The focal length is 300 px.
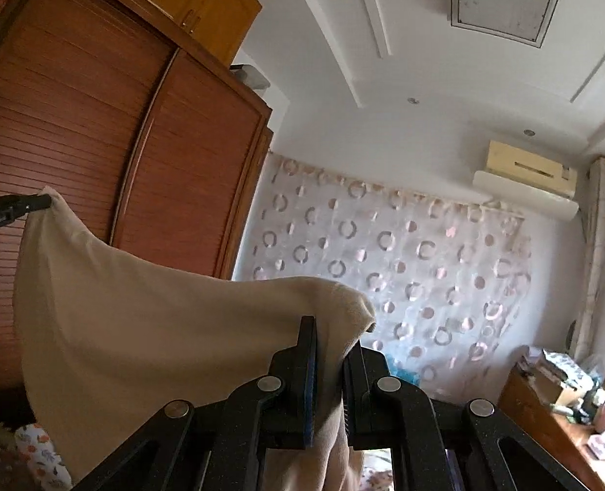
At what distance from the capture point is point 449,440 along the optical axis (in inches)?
2.25

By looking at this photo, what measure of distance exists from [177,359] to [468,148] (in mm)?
2238

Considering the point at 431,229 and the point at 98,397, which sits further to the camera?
the point at 431,229

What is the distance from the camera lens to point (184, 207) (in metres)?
1.212

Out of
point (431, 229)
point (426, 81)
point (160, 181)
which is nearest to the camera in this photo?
point (160, 181)

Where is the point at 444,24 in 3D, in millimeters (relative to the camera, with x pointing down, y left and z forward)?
(-1128, -688, 1110)

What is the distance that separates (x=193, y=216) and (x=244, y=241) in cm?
118.8

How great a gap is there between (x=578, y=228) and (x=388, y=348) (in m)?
1.662

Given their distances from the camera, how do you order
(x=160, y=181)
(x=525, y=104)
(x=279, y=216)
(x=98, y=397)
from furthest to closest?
(x=279, y=216)
(x=525, y=104)
(x=160, y=181)
(x=98, y=397)

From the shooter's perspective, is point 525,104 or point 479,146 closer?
point 525,104

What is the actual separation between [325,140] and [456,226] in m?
1.176

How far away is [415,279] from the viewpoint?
1966mm

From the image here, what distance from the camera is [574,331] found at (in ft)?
4.220

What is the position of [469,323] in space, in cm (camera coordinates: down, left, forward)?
(52.3, -111.3, 177.4)

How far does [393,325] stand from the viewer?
2009mm

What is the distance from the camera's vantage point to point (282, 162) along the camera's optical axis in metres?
2.393

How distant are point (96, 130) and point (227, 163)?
0.677m

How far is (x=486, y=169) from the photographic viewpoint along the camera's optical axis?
1.675 metres

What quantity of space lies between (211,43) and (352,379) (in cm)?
150.7

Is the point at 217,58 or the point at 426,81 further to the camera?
the point at 426,81

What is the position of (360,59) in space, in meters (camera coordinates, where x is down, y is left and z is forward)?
(-1.226, -0.354, 1.709)

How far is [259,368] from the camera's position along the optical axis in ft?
0.383

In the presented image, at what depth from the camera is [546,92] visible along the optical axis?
3.786 feet
